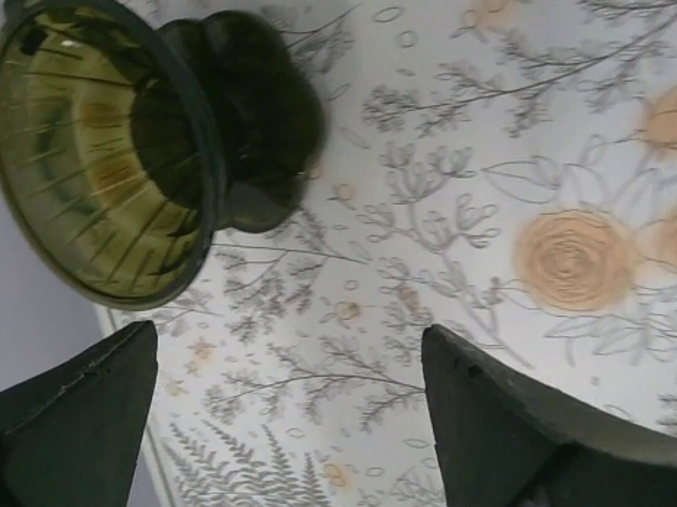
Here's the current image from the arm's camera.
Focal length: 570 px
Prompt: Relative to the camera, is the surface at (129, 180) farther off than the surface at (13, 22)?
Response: yes

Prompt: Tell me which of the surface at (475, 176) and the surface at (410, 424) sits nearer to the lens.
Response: the surface at (475, 176)

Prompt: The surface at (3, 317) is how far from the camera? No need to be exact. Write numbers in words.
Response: thirty-five centimetres

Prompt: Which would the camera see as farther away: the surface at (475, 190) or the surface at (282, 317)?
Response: the surface at (282, 317)

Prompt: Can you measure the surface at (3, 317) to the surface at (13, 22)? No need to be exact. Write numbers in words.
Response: twenty-three centimetres

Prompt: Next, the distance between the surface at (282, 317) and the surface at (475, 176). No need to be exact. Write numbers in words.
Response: twelve centimetres

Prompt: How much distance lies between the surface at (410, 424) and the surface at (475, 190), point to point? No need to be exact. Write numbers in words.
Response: eleven centimetres

